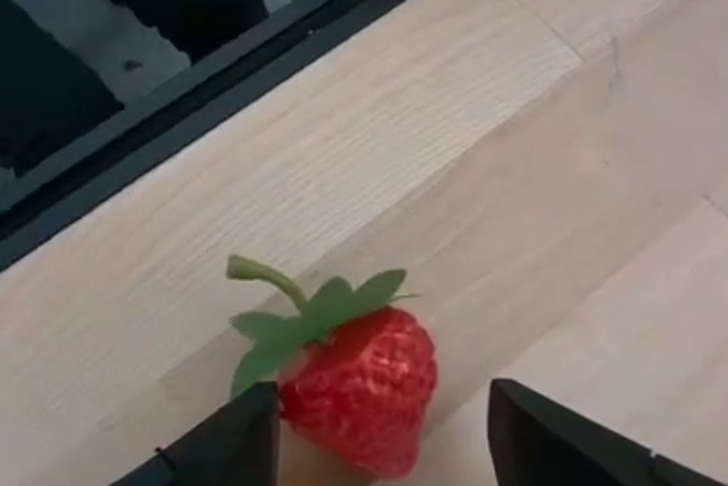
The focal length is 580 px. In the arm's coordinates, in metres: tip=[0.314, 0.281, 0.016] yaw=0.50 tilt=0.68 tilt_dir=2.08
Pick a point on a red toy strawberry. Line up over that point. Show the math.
Red toy strawberry: at (360, 390)
Where the gripper would land: (382, 403)
Offset right in the picture ≈ -0.005 m
Offset up in the picture ≈ 0.002 m
Picture right, in the arm's axes = (cos(yaw), sin(yaw)) = (cos(0.50), sin(0.50)) = (0.878, 0.479)
Picture up, in the arm's axes = (-sin(yaw), cos(yaw)) = (-0.479, 0.878)
Move = offset right × picture right + offset up × picture up = -0.005 × (0.878, 0.479) + 0.002 × (-0.479, 0.878) = (-0.005, -0.001) m
Goal = tip + move = (0.314, 0.281) + (-0.005, -0.001) = (0.309, 0.280) m
Distance to move = √((-0.005)² + (-0.001)²) = 0.005 m
Lined up before moving (within 0.02 m)? 0.005 < 0.02, so yes
